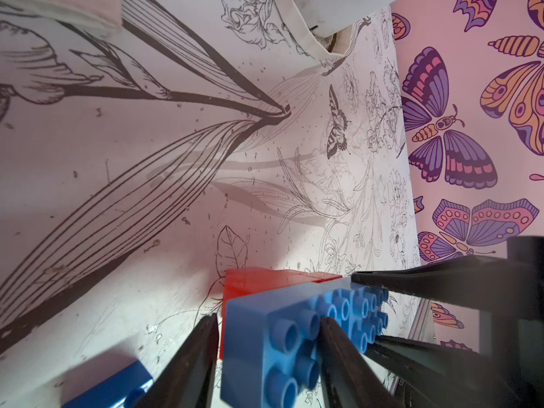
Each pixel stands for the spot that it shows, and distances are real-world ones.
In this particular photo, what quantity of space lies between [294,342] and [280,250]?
128 mm

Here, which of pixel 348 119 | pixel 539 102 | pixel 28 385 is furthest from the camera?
pixel 539 102

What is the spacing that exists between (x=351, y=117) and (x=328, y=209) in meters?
0.147

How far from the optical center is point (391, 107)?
18.99 inches

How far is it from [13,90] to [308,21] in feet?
0.809

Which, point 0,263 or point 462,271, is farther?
point 462,271

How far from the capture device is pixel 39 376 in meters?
0.093

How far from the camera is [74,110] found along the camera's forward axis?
104 mm

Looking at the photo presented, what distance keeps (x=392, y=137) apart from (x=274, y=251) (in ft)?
1.343

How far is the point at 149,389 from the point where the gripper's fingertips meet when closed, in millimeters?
49

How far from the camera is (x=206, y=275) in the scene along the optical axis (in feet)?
0.495

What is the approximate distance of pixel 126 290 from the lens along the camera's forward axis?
117 mm

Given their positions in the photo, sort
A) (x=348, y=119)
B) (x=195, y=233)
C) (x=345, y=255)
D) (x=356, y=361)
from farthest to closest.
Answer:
(x=348, y=119) → (x=345, y=255) → (x=195, y=233) → (x=356, y=361)

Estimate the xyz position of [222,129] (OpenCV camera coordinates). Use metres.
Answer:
(-0.036, -0.051, 0.165)

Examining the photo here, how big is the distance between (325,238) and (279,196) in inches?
3.48

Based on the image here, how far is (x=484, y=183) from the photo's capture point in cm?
52.9

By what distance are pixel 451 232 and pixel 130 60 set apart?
2.380 feet

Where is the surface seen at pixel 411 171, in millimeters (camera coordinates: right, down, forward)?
(374, -82, 618)

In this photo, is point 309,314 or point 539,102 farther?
point 539,102

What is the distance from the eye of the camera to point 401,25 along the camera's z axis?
1.818ft

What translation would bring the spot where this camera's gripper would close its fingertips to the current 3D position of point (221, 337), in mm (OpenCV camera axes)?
(-20, 4, 1)

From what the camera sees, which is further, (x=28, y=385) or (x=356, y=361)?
(x=28, y=385)

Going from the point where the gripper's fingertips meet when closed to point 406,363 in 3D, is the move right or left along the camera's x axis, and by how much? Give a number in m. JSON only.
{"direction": "right", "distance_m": 0.073}

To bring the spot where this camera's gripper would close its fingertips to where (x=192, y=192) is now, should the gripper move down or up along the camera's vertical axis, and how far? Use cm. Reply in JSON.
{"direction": "up", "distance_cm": 5.6}

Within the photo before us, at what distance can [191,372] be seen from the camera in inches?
2.55

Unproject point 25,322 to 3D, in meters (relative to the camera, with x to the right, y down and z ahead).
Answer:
(-0.099, 0.044, 0.091)

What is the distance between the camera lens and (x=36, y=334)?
9.3cm
